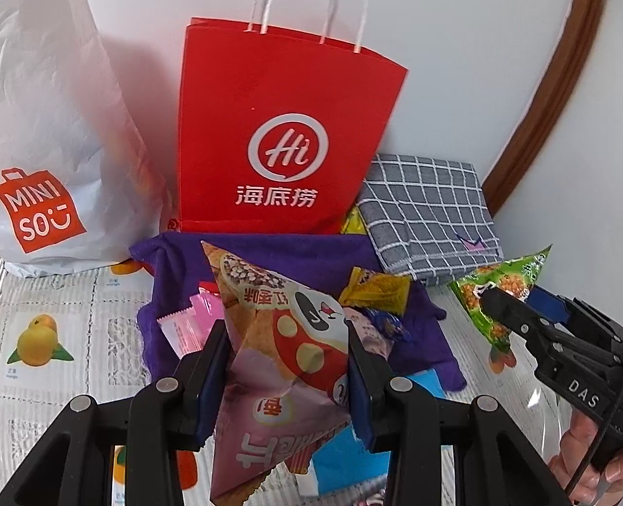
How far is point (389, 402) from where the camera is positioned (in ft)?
0.244

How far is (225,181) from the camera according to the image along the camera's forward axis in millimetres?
304

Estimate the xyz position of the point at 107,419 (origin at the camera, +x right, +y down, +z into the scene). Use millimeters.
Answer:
(-54, 46, 58)

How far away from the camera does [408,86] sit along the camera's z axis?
39.7 centimetres

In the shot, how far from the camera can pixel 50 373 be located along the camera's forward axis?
0.195 meters

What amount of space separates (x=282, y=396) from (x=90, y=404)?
0.057 m

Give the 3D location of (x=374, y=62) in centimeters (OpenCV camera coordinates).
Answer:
(6.6, -18.6, 24.7)

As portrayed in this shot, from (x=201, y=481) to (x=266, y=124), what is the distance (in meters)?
0.337

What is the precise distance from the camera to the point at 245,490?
7.9 centimetres

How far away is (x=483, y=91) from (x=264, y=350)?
1.944 feet

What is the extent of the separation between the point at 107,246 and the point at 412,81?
1.567 ft

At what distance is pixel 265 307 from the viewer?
0.092 metres

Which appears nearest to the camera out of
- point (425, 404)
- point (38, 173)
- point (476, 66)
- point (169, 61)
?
point (425, 404)

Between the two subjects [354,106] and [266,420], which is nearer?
[266,420]

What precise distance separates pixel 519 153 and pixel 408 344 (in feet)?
1.775

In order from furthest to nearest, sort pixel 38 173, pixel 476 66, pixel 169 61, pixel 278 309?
pixel 476 66
pixel 169 61
pixel 38 173
pixel 278 309

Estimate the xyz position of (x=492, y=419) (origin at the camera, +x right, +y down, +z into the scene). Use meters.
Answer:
(0.049, 0.044, 0.060)

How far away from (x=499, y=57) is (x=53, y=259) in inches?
29.48

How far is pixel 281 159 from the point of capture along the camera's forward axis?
0.303 meters

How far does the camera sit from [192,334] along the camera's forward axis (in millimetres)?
256

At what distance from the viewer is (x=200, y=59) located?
196 millimetres

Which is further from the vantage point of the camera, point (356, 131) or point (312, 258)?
point (312, 258)

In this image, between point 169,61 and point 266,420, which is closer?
point 266,420
